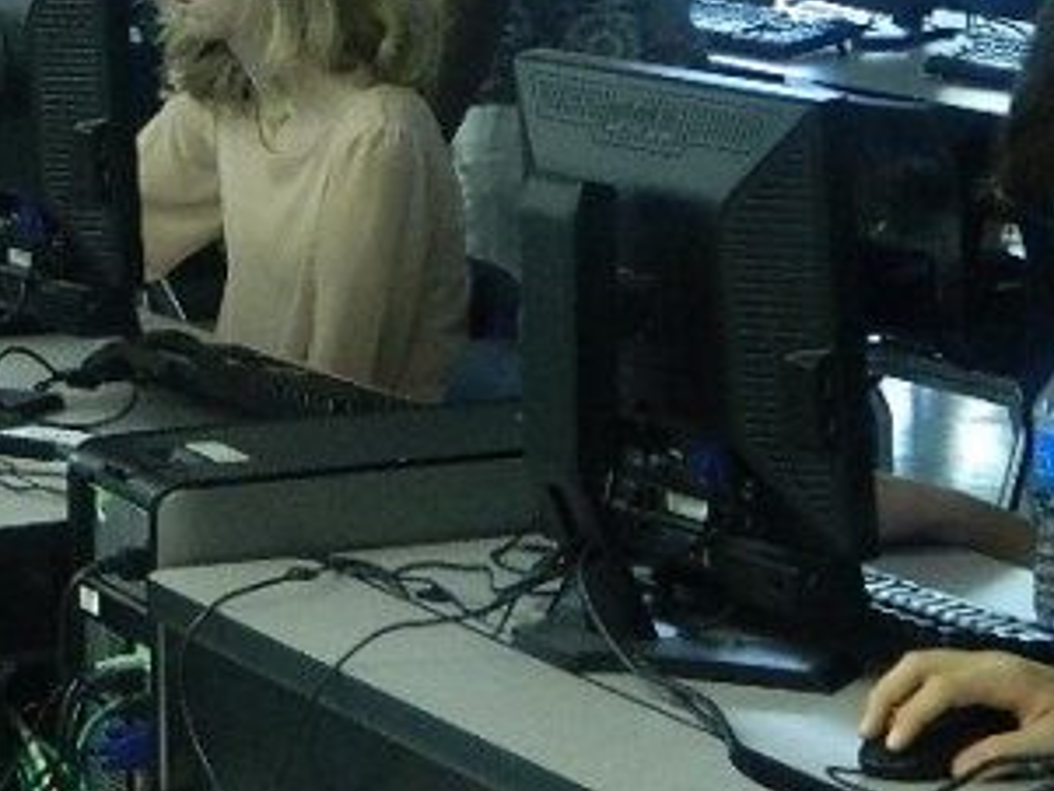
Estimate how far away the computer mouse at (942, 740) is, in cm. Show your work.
Endpoints: (860, 773), (1010, 726)
Real size: about 9.2 cm
Apparent size = sqrt((1010 - 860)^2 + (773 - 726)^2) = 157 px
Focal length: about 4140 px
Distance from the camera = focal length * real size / apparent size = 4140 * 9.2 / 157 = 242.6 cm
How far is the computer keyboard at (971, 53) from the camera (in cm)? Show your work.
Endpoints: (923, 53), (1028, 53)
Real size: about 15.6 cm
Apparent size = 1028 - 923 = 105 px
Distance from the camera = focal length * real size / apparent size = 4140 * 15.6 / 105 = 615.1 cm
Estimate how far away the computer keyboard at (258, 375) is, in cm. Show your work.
Endpoints: (73, 371), (412, 403)
Real size: about 28.6 cm
Apparent size = sqrt((412 - 73)^2 + (403 - 371)^2) = 341 px
Distance from the camera = focal length * real size / apparent size = 4140 * 28.6 / 341 = 347.2 cm
